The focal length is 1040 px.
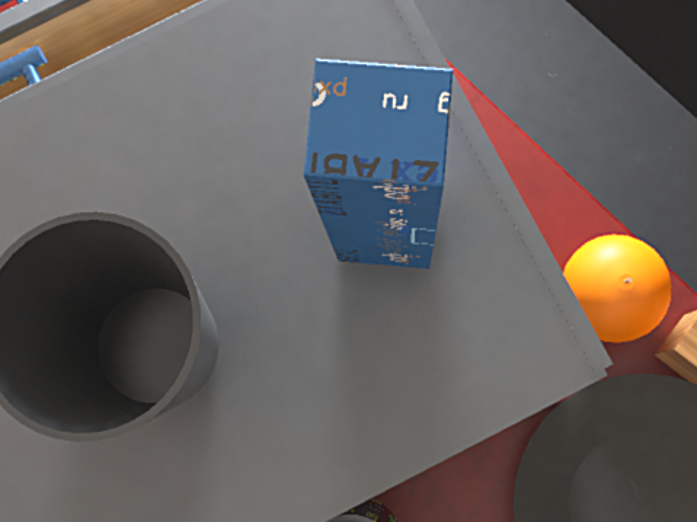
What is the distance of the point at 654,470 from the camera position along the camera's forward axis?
0.65 metres

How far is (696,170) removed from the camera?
1.32m

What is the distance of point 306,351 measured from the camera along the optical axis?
49.5 cm

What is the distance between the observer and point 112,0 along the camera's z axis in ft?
2.12

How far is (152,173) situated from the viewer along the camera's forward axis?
1.679 feet

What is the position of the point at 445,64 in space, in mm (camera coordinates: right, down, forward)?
(48, -97, 512)

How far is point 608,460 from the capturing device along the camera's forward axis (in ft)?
2.14

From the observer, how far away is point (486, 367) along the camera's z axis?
0.49m

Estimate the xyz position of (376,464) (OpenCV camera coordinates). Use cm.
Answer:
(1.3, 9.5, 48.5)

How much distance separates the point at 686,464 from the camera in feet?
2.13

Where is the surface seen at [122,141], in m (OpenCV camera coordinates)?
(-0.111, -0.059, 0.515)

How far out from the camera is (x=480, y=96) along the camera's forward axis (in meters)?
0.70
